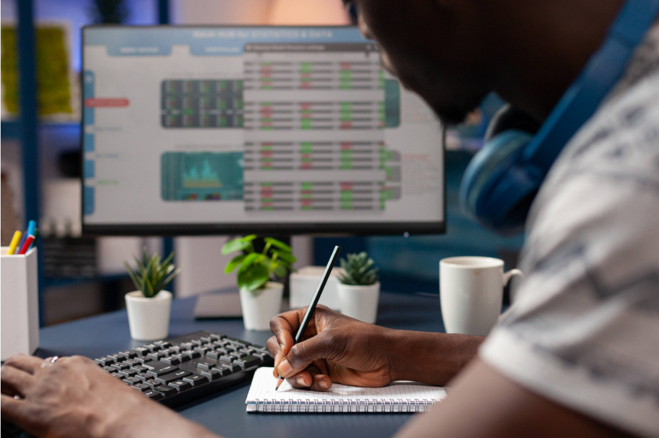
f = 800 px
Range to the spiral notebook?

33.1 inches.

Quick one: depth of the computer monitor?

49.1 inches.

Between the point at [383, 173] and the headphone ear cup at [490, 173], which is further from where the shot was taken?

The point at [383, 173].

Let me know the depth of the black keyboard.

35.3 inches.

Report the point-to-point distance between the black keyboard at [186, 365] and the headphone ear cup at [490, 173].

16.3 inches.

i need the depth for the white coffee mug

41.4 inches.

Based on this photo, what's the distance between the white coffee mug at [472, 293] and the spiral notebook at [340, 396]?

11.4 inches.

